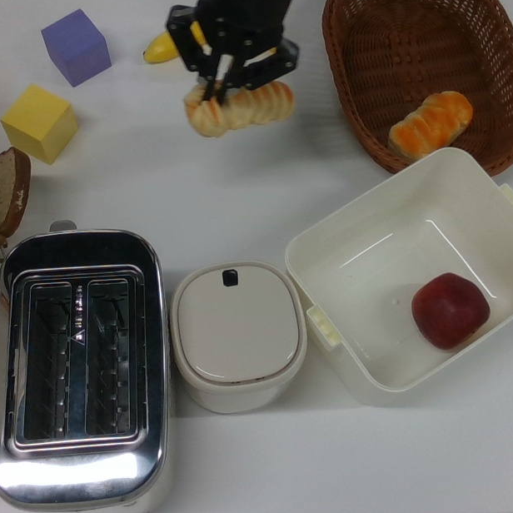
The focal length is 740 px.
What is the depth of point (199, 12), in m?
0.67
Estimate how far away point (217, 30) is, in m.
0.67
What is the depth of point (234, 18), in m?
0.64
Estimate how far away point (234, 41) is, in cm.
68.4
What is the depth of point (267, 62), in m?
0.71
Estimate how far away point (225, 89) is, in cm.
73.0
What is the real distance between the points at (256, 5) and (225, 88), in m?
0.12
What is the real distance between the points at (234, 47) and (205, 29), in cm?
3.2
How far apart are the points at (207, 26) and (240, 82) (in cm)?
7.1
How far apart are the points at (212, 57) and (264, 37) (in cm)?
5.4
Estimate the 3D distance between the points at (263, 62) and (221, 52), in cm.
4.4
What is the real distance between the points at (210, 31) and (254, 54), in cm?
4.6
